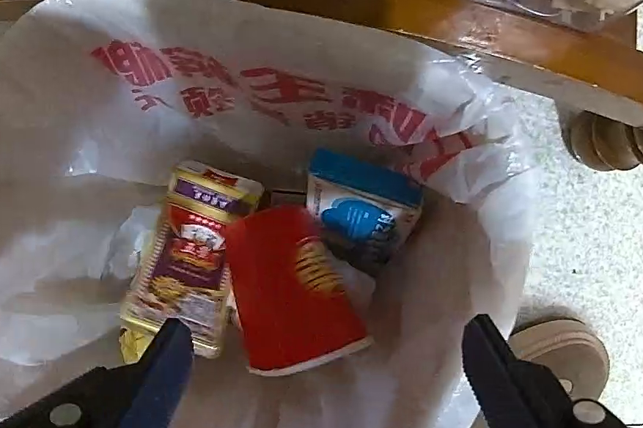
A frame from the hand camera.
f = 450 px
What is the distance between the camera and the red paper cup near (300, 322)? Tell me briefly.
Answer:
22 cm, roughly.
What is the true length of the red paper cup near (300, 322), not its size in pixels? Tell me briefly.
Answer:
About 9 cm.
Looking at the picture, what's the actual width of the red paper cup near (300, 322)? Tell me briefly.
Answer:
I'd say 5 cm.
Depth estimate for the white plastic bag near (105, 88), please. Tell me briefly.
Answer:
Somewhere near 19 cm.
